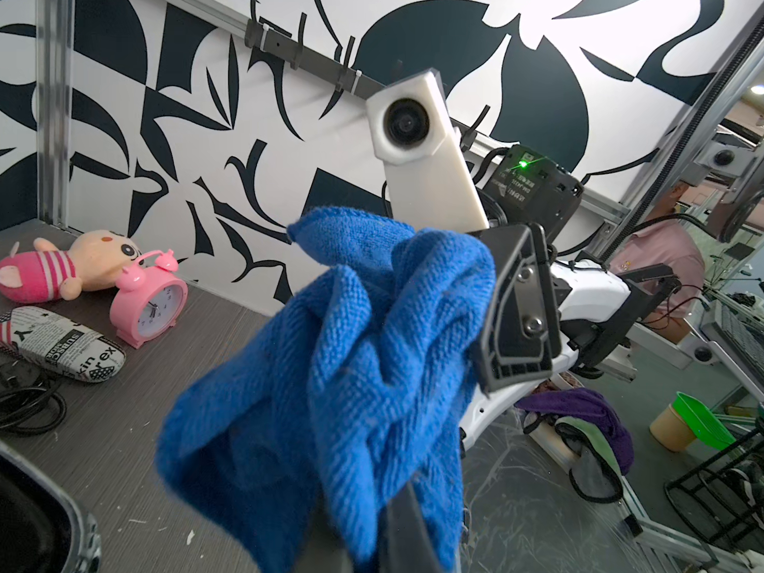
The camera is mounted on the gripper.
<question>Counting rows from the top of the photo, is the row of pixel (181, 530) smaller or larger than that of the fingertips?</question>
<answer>larger</answer>
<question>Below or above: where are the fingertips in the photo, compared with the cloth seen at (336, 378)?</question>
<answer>below</answer>
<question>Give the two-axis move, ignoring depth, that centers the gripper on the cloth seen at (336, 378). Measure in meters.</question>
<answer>0.004 to the left / 0.038 up</answer>
